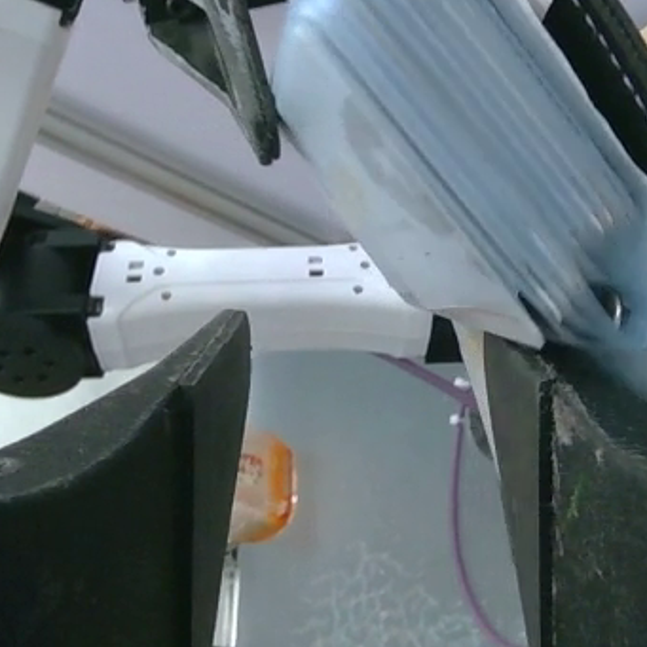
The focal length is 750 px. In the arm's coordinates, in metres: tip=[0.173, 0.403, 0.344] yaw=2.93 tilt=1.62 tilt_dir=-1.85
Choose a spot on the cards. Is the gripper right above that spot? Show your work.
Cards: pixel (452, 171)
Spot straight below the gripper: right of the picture
Gap right in the picture ≈ 0.048 m (measured parallel to the ground, though from here the point appears left of the landing spot)
Gap up in the picture ≈ -0.015 m
Picture right, in the arm's axes = (cos(yaw), sin(yaw)) = (cos(2.93), sin(2.93)) = (-0.978, 0.210)
Picture up, in the arm's axes = (-sin(yaw), cos(yaw)) = (-0.210, -0.978)
Move = gap right × picture right + gap up × picture up = 0.048 × (-0.978, 0.210) + (-0.015) × (-0.210, -0.978) = (-0.044, 0.025) m
New position = tip + move = (0.173, 0.403) + (-0.044, 0.025) = (0.129, 0.428) m
Length of the move = √((-0.044)² + 0.025²) = 0.051 m
Lined up (within 0.02 m)? 0.051 ≥ 0.02, so no
